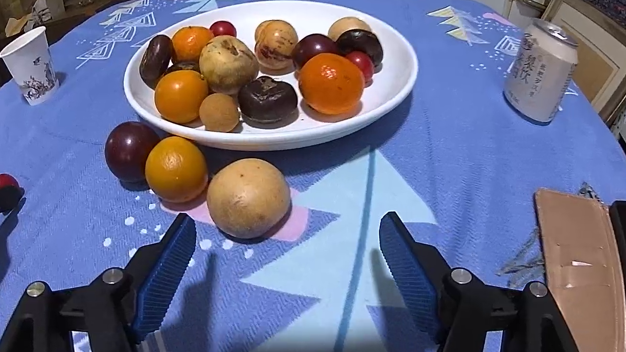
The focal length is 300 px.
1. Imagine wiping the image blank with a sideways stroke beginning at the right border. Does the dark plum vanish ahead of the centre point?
no
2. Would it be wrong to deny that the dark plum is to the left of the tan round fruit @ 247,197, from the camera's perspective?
yes
